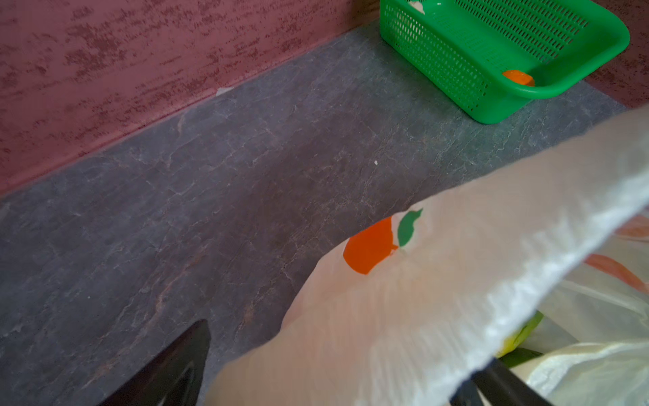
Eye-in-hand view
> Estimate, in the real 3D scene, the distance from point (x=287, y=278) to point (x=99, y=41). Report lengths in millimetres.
392 millimetres
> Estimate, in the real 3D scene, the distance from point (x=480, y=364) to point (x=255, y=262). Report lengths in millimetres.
281 millimetres
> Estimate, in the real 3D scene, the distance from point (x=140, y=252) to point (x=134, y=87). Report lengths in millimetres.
251 millimetres
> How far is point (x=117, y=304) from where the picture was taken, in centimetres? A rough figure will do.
28 centimetres
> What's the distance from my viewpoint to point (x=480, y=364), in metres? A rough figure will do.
0.06 metres
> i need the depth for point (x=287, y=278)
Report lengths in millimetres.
297 millimetres
